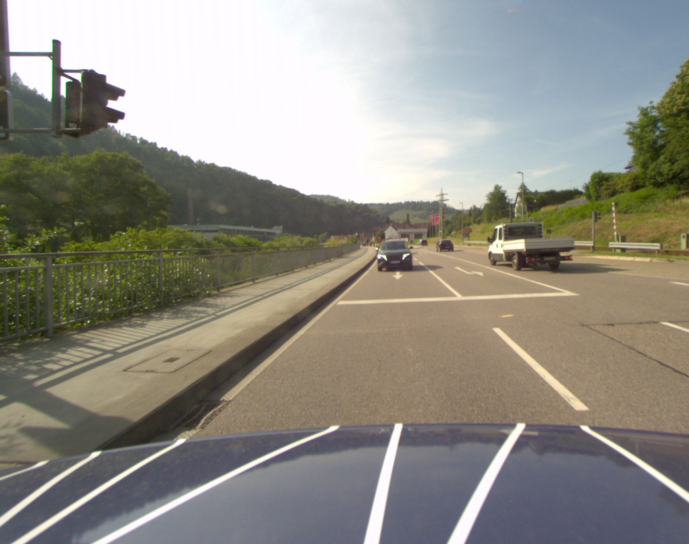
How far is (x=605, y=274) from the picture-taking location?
12.9 meters

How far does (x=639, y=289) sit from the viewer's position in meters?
9.21

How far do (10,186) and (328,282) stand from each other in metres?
87.9

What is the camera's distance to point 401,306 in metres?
9.18

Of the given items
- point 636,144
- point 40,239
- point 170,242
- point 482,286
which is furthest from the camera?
point 170,242

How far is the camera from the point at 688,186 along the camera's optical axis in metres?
33.4

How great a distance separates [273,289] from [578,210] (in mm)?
56330

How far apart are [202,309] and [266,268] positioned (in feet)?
18.3

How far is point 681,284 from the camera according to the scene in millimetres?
9562

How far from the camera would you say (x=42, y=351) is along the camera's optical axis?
5.87 metres

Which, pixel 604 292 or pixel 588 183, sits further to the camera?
pixel 588 183

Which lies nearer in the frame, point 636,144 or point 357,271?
point 357,271

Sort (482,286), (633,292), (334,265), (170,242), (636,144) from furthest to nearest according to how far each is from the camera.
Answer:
(170,242)
(636,144)
(334,265)
(482,286)
(633,292)

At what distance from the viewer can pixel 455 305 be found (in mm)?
8826

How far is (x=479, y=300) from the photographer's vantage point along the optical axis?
9.23 m

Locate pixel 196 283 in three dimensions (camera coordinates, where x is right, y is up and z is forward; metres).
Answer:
(-3.59, -0.24, 9.83)

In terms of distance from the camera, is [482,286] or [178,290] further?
[482,286]

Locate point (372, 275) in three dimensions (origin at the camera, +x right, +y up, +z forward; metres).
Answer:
(1.53, -0.15, 17.95)

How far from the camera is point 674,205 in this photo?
1176 inches

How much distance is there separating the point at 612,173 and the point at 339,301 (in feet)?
196

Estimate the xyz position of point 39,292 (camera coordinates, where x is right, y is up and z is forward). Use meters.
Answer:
(-4.88, -0.28, 6.83)

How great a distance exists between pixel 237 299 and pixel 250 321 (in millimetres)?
2806

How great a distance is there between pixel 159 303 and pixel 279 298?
9.10 ft
